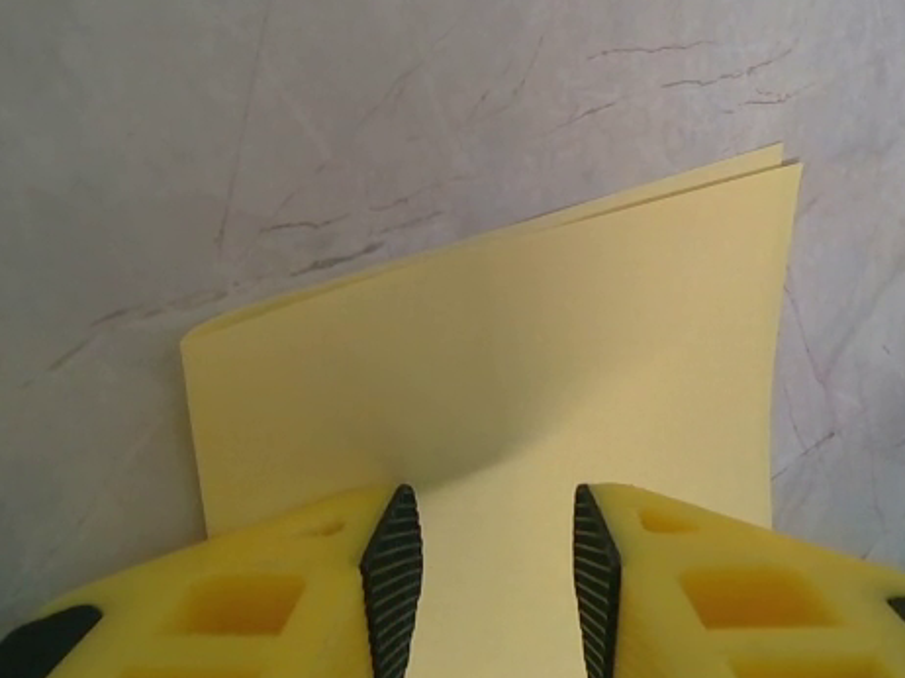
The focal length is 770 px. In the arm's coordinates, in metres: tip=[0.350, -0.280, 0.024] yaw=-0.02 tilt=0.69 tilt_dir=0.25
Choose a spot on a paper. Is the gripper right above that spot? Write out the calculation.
Paper: at (547, 355)
Where the gripper would land: (459, 499)
Offset right in the picture ≈ 0.014 m
Offset up in the picture ≈ 0.015 m
Picture right, in the arm's axes = (cos(yaw), sin(yaw)) = (cos(-0.02), sin(-0.02)) = (1.000, -0.020)
Picture up, in the arm's axes = (-sin(yaw), cos(yaw)) = (0.020, 1.000)
Move = offset right · picture right + offset up · picture up = 0.014 · (1.000, -0.020) + 0.015 · (0.020, 1.000) = (0.014, 0.015) m
Target = tip + move = (0.350, -0.280) + (0.014, 0.015) = (0.364, -0.265) m
Length of the move = √(0.014² + 0.015²) = 0.021 m
Lined up (within 0.02 m)? 0.021 ≥ 0.02, so no
